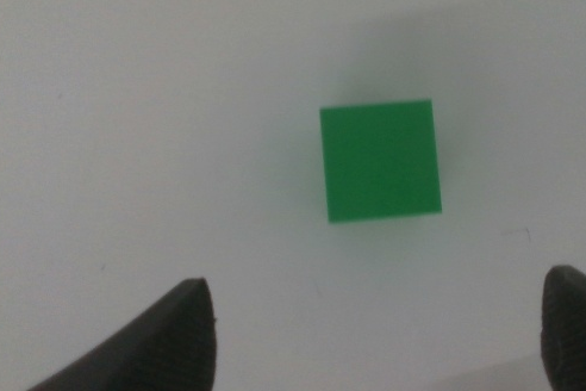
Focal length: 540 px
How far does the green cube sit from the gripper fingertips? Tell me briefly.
Distance is 11.2 cm.

